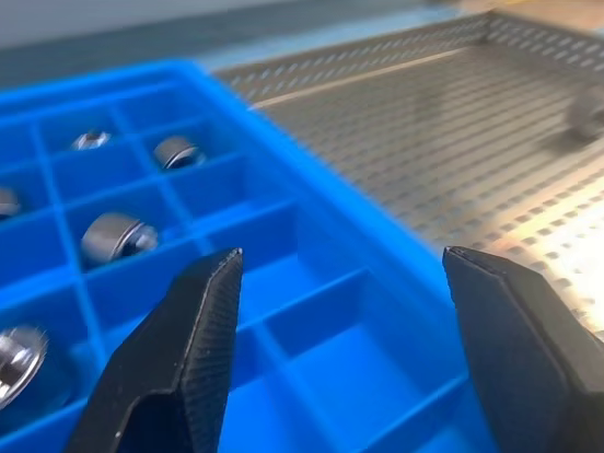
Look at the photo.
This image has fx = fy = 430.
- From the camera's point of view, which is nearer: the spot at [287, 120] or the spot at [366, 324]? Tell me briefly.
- The spot at [366, 324] is in front.
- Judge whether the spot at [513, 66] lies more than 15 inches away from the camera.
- Yep
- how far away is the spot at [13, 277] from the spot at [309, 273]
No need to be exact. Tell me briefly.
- My estimate is 6 inches.
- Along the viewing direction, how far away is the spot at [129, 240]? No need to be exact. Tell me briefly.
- Roughly 8 inches.
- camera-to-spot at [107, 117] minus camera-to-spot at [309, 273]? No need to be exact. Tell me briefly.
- Around 3 inches, I think.
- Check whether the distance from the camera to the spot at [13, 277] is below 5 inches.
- Nope
